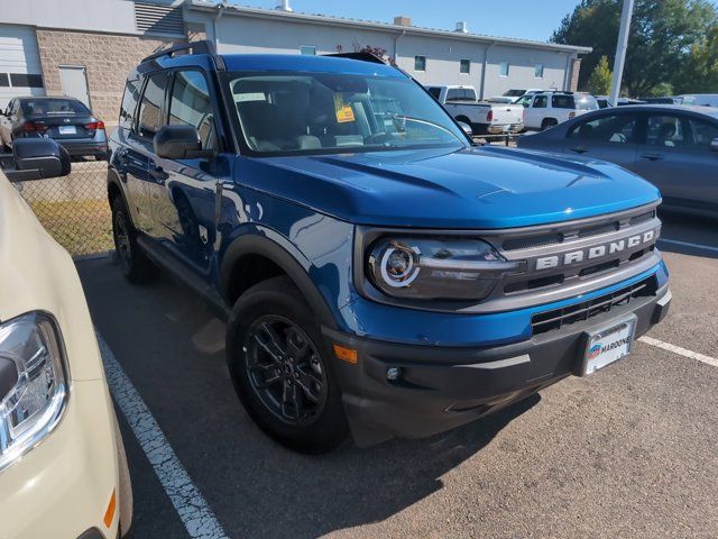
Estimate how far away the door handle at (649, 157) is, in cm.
724.8
